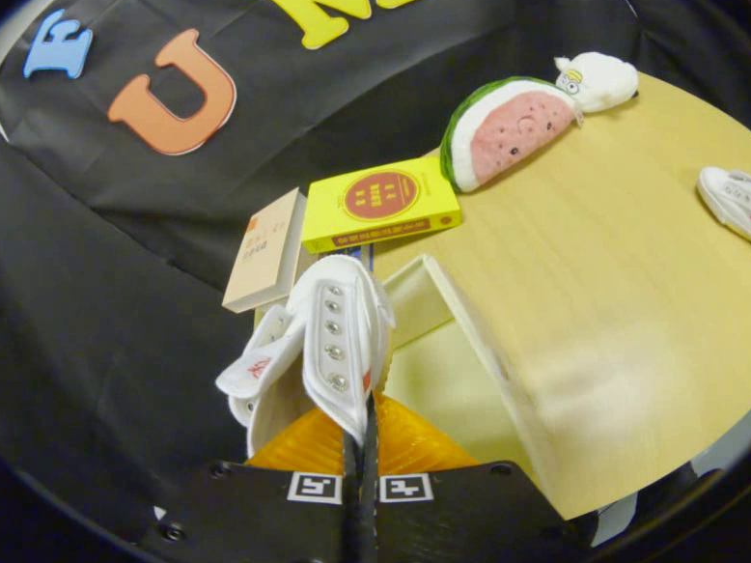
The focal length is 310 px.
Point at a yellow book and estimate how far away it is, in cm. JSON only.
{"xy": [381, 203], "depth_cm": 51.4}
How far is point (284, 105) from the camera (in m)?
0.619
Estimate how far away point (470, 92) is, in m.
0.646
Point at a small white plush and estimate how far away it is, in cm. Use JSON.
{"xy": [596, 80], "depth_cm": 36.8}
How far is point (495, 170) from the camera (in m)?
0.475
